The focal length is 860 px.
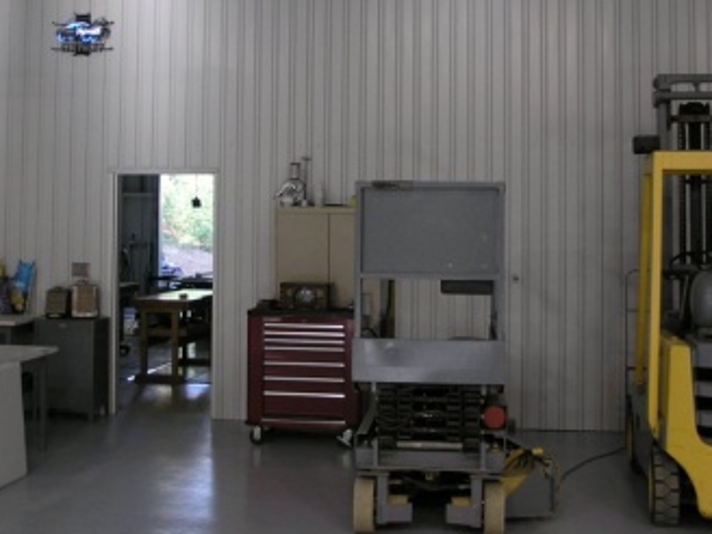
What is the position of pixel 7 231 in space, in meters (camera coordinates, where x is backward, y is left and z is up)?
(-7.45, 2.99, 0.32)

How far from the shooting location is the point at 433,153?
22.8ft

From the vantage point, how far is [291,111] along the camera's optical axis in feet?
23.2

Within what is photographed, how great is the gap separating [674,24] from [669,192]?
63.6 inches

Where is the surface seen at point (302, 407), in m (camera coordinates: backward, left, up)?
(-6.39, 0.38, -1.00)

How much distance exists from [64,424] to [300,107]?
3.16 m

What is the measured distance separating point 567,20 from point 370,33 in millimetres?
1589

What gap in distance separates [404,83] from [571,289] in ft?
6.93

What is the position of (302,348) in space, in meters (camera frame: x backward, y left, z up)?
(-6.38, 0.39, -0.58)

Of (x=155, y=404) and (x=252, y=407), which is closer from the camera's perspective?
(x=252, y=407)

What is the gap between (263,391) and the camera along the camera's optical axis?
21.0 ft

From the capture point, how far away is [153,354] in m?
10.4

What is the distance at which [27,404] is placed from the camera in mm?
7368

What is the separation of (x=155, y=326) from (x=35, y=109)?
316 cm

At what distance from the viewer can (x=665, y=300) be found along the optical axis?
5.65 m

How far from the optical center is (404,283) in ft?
23.1

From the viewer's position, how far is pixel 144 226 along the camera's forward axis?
1119cm

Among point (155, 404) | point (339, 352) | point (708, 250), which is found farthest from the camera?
point (155, 404)

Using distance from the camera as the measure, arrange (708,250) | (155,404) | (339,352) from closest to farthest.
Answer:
(708,250), (339,352), (155,404)

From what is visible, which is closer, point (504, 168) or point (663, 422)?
point (663, 422)

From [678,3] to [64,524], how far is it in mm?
5661

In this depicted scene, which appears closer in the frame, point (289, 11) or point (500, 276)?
point (500, 276)

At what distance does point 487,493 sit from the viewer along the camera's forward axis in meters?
4.55
